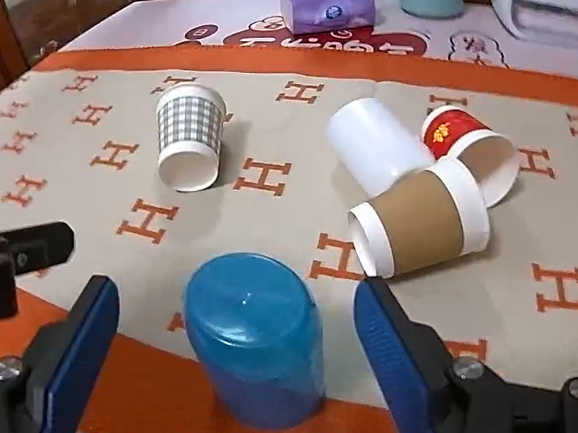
<question>How much is the width of the grey checked paper cup seen at <190, 112>?</question>
<answer>It's about 2.2in across.</answer>
<question>How much length does the grey checked paper cup seen at <190, 112> have?</question>
<answer>It's 4.0in long.</answer>
<question>Compare the depth of the translucent blue plastic cup seen at <252, 321> and the purple tissue pack; which is closer to the camera?</question>
<answer>That's the translucent blue plastic cup.</answer>
<question>the depth at the brown-sleeved paper cup seen at <431, 219>?</question>
<answer>It's 10.0in away.</answer>
